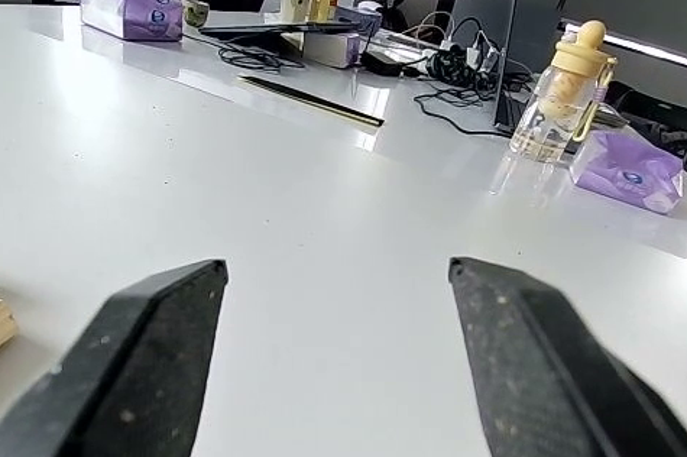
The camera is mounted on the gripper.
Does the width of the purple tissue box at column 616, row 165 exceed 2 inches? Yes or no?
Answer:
Yes
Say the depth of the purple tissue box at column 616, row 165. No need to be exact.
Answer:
23 inches
